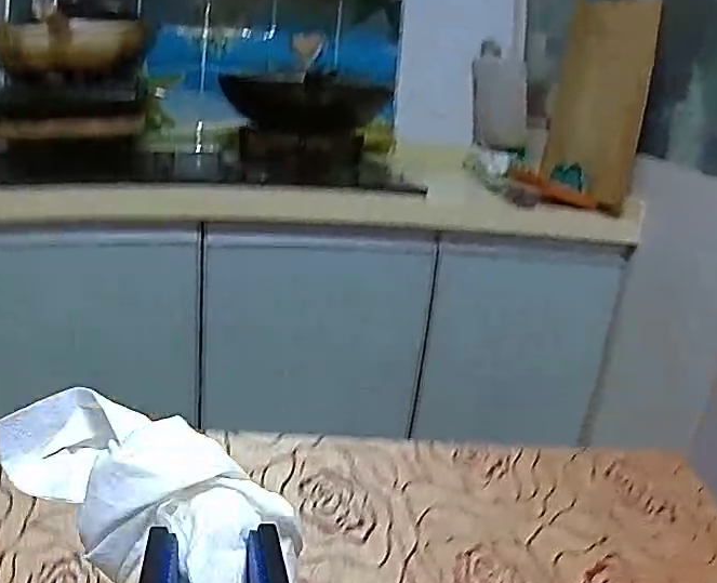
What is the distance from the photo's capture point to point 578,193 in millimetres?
1160

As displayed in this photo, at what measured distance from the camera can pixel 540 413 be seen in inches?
47.37

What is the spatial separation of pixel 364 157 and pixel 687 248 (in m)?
0.682

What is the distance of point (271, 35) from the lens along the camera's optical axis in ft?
4.604

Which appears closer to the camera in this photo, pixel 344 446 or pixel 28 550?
pixel 28 550

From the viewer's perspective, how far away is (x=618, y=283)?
115.5 cm

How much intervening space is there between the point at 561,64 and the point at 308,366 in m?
0.833

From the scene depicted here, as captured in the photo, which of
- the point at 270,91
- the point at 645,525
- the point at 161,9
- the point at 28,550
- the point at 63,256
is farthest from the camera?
the point at 161,9

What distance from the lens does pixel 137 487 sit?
11.9cm

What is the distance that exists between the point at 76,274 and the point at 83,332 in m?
0.093

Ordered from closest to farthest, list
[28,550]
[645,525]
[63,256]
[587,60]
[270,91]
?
[28,550], [645,525], [63,256], [270,91], [587,60]

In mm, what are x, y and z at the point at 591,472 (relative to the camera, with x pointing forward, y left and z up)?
(528, -202, -143)

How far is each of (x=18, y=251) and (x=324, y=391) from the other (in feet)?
1.720

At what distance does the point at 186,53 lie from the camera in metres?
1.366

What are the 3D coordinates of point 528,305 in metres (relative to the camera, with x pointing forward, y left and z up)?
(1.118, -0.291, -0.018)

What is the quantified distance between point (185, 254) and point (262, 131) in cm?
35.9

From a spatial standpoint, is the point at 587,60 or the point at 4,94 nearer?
the point at 4,94

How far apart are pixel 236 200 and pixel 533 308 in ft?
1.735

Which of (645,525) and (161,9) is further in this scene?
(161,9)

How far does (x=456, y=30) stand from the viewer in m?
1.496

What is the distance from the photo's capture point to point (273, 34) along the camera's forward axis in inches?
55.20

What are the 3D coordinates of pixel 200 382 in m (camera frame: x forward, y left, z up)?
(1.015, 0.246, -0.141)

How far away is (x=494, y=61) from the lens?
4.892 ft
